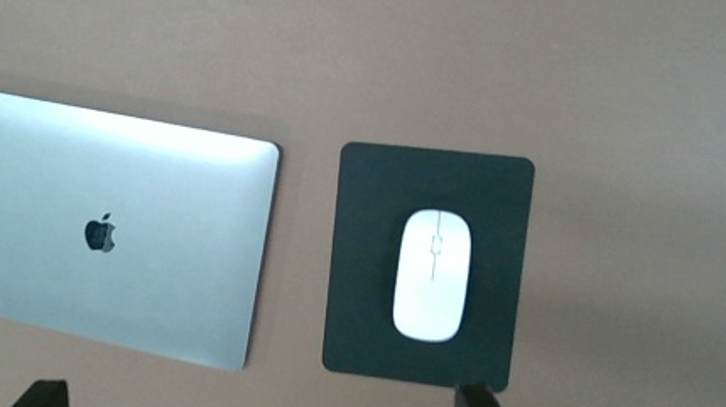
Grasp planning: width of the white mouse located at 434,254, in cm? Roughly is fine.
Best guess: 6 cm.

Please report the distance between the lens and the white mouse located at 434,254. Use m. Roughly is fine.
Looks like 0.56 m.

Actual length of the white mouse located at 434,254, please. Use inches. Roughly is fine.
That's around 4 in.

